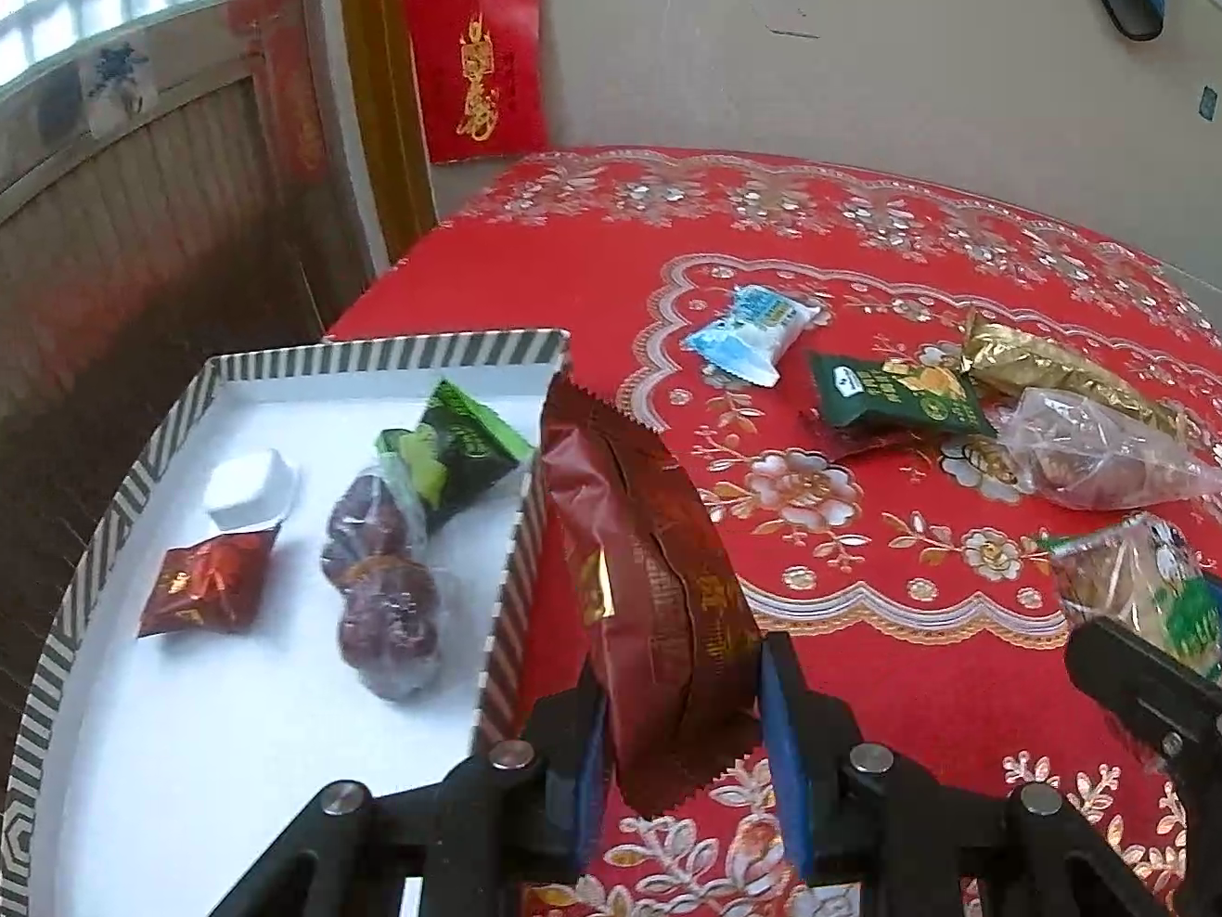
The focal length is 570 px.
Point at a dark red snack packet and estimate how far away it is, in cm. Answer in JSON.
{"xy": [648, 563], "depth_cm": 9.6}
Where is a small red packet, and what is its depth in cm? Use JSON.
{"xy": [202, 587], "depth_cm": 16.0}
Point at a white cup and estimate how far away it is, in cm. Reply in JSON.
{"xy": [249, 489], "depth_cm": 19.8}
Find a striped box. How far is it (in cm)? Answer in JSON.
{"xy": [508, 600], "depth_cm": 16.2}
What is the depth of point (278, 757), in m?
0.145
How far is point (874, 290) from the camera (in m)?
0.351
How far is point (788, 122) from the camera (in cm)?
53.0
